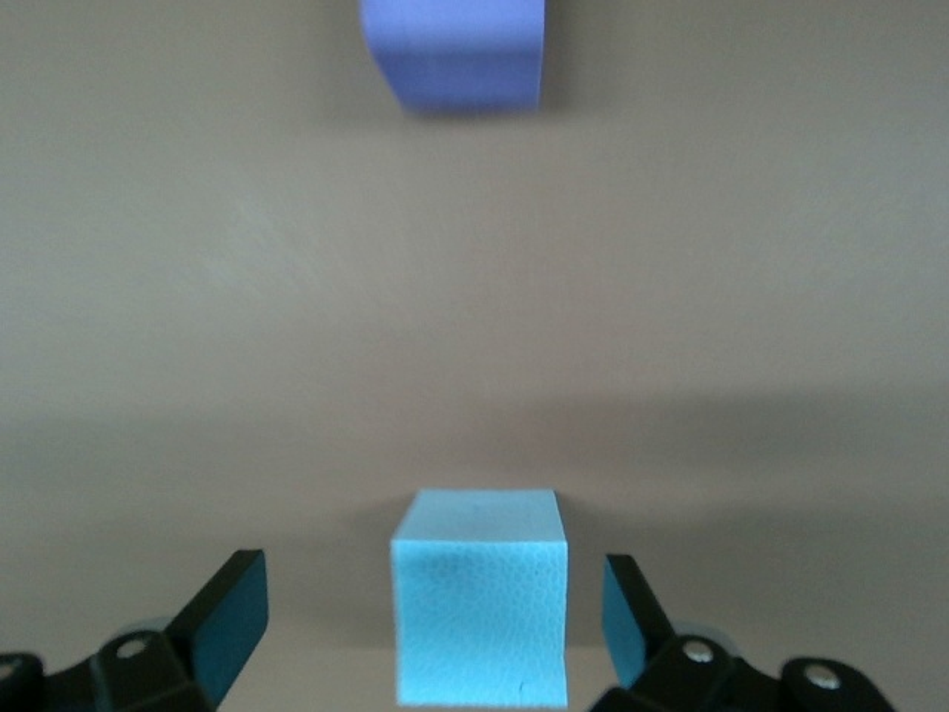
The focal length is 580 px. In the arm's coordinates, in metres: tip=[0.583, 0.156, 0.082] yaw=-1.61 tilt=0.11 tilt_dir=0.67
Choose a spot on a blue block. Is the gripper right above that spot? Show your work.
Blue block: at (482, 598)
Where the gripper would land: (454, 524)
Gap right in the picture ≈ 0.011 m
Gap up in the picture ≈ -0.022 m
Picture right, in the arm's axes = (cos(yaw), sin(yaw)) = (cos(-1.61), sin(-1.61)) = (-0.039, -0.999)
Picture up, in the arm's axes = (-sin(yaw), cos(yaw)) = (0.999, -0.039)
Move = gap right × picture right + gap up × picture up = 0.011 × (-0.039, -0.999) + (-0.022) × (0.999, -0.039) = (-0.022, -0.010) m
Goal = tip + move = (0.583, 0.156) + (-0.022, -0.010) = (0.561, 0.146) m
Length of the move = √((-0.022)² + (-0.010)²) = 0.024 m
Lined up (within 0.02 m)? 0.024 ≥ 0.02, so no
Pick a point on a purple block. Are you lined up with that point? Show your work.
Purple block: at (454, 52)
Where the gripper would land: (454, 524)
Gap right in the picture ≈ 0.003 m
Gap up in the picture ≈ 0.162 m
Picture right, in the arm's axes = (cos(yaw), sin(yaw)) = (cos(-1.61), sin(-1.61)) = (-0.039, -0.999)
Picture up, in the arm's axes = (-sin(yaw), cos(yaw)) = (0.999, -0.039)
Move = gap right × picture right + gap up × picture up = 0.003 × (-0.039, -0.999) + 0.162 × (0.999, -0.039) = (0.162, -0.009) m
Goal = tip + move = (0.583, 0.156) + (0.162, -0.009) = (0.745, 0.147) m
Length of the move = √(0.162² + (-0.009)²) = 0.162 m
Lined up (within 0.02 m)? 0.162 ≥ 0.02, so no
